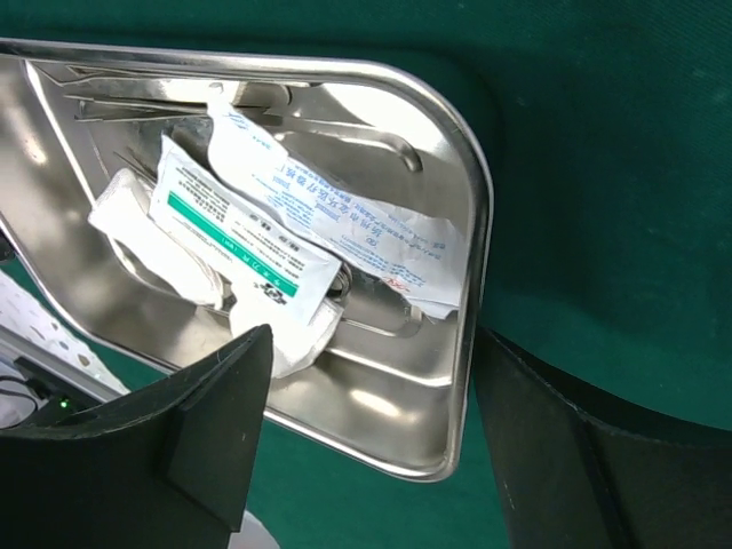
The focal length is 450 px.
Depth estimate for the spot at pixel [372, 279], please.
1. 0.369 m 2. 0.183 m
2
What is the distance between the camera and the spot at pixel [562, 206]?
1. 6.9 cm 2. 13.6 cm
2
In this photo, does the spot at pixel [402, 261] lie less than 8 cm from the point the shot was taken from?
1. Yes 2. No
2
